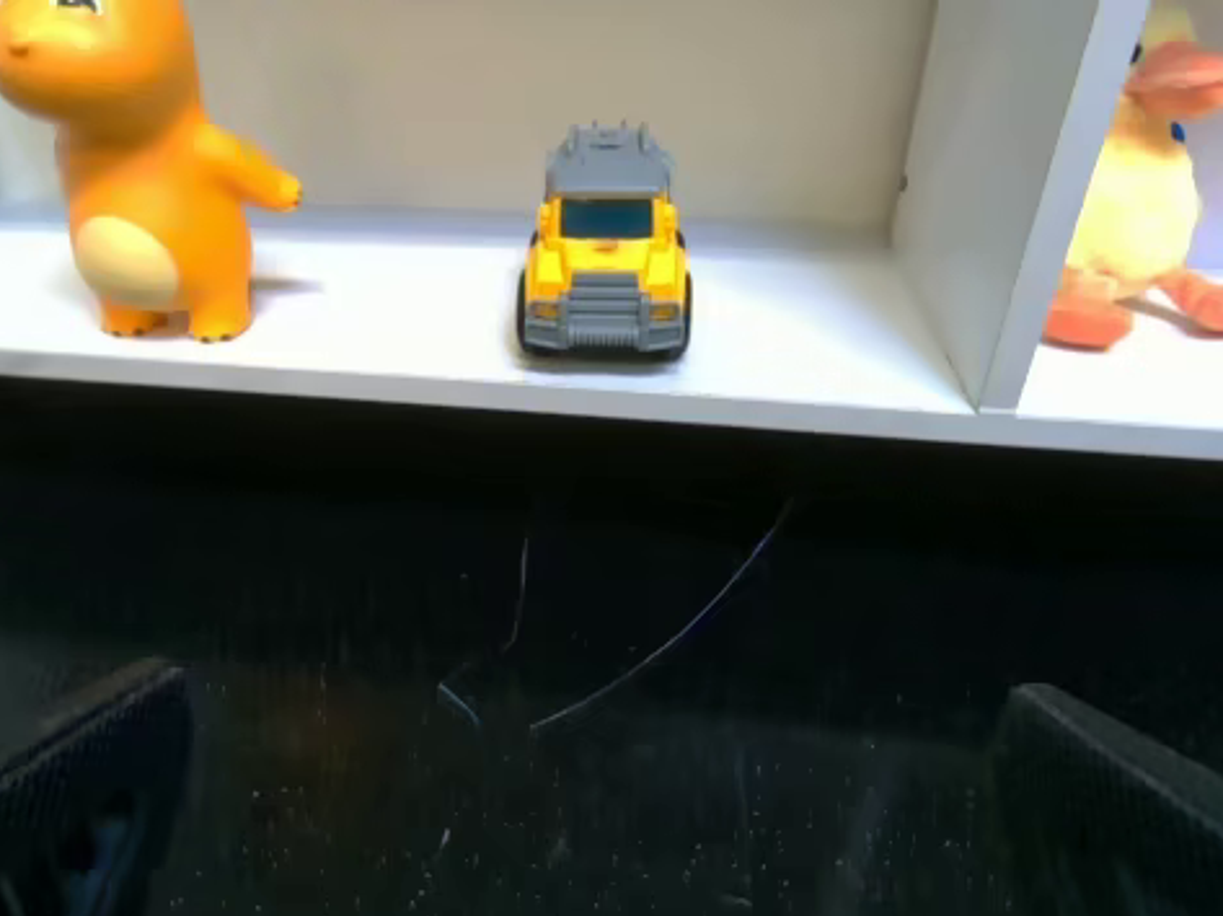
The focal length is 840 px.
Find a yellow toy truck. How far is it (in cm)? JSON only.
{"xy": [603, 301], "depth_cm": 27.9}
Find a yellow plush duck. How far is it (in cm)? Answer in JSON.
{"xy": [1131, 241], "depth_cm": 32.1}
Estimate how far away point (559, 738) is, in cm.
28.0
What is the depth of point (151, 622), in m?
0.33
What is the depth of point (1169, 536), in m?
0.36
